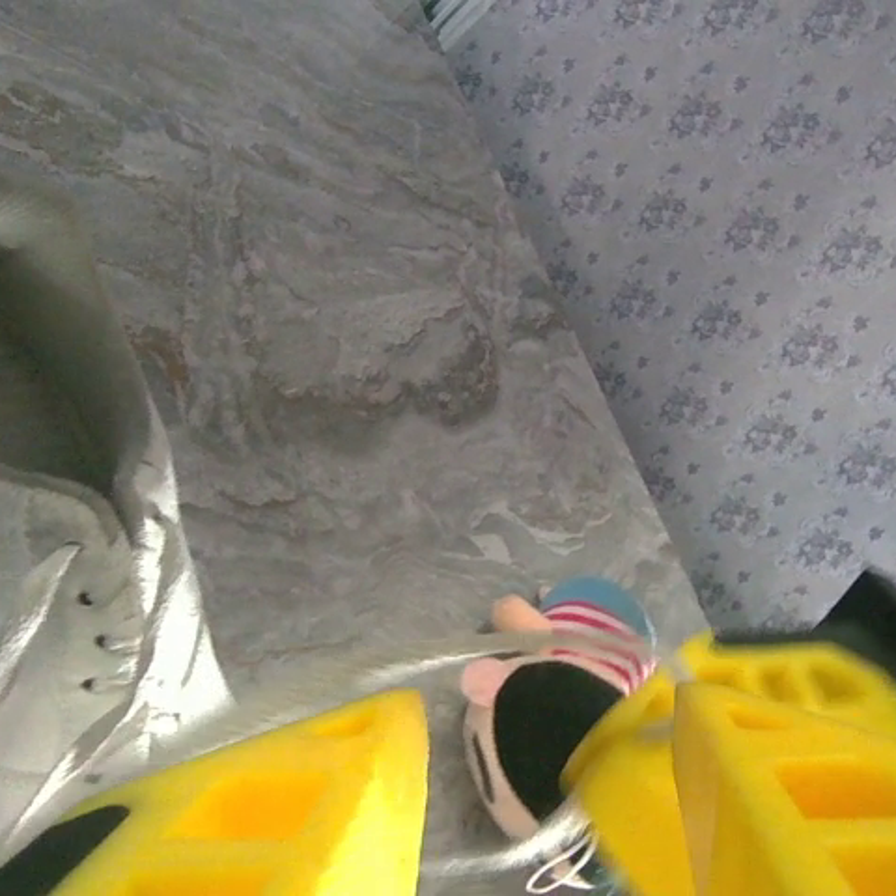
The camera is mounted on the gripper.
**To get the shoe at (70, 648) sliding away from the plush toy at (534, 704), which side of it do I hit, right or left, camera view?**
right

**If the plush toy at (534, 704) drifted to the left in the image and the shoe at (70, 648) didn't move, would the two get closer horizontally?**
yes

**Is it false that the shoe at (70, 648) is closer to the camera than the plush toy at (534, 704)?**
no

